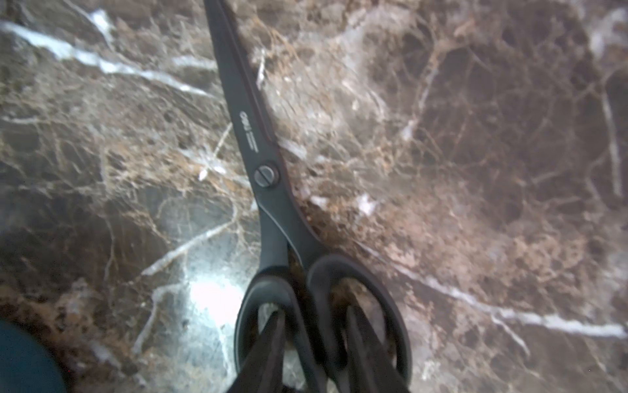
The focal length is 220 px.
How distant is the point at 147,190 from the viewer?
3.65 inches

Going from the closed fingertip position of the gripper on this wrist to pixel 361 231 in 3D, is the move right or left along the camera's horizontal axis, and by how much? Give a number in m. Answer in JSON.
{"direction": "right", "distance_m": 0.021}

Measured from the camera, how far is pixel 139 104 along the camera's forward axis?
0.293 feet

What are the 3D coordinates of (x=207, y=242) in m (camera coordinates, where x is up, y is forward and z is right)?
(-0.018, 0.095, -0.045)

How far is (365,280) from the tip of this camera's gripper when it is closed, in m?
0.029

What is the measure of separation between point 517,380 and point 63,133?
22.3 cm

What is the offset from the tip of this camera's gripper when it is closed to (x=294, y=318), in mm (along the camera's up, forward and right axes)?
(3, -3, -7)

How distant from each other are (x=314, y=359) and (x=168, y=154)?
10.1 centimetres

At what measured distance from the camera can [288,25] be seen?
8.7cm

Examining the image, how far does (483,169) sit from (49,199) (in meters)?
0.183

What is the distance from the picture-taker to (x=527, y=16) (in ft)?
0.286

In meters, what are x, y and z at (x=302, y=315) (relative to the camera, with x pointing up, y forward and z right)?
(-0.047, 0.094, -0.004)

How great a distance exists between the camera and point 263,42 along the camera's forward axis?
8.8cm

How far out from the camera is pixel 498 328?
0.099 m

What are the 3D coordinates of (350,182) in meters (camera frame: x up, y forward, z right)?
(0.006, 0.093, 0.017)

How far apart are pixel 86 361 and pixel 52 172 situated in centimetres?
7.9

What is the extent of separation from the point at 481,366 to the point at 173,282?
144 millimetres

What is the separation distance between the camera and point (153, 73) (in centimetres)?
8.8

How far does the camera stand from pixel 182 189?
9.3 centimetres

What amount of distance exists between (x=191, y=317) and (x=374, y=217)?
0.091 m

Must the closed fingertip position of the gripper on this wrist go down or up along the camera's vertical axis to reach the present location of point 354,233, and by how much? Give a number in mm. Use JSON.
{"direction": "up", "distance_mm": 36}

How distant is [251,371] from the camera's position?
67mm
